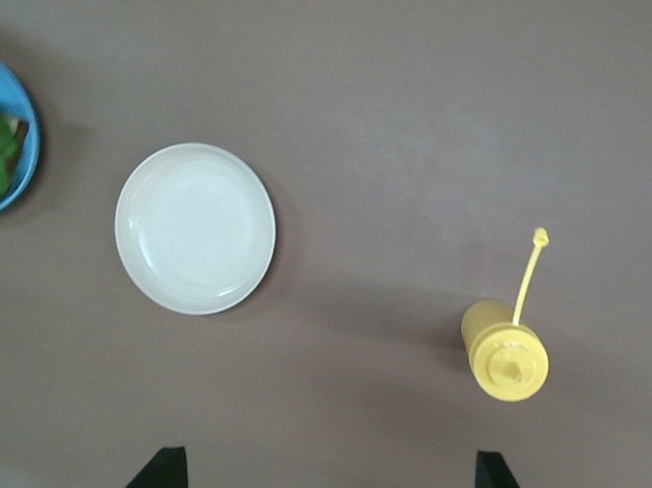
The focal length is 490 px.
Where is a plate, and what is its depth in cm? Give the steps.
Position in the image: (193, 225)
Endpoints: (195, 144), (195, 313)
Size in pixels = 313 - 144 = 169 px
Physical size ≈ 19.9 cm
Distance = focal length × physical size / size in pixels = 490 × 19.9 / 169 = 57.7 cm
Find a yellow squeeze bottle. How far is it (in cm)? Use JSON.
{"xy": [507, 355], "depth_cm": 39.8}
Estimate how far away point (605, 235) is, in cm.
53.9
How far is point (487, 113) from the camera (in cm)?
54.0
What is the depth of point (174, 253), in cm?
59.9
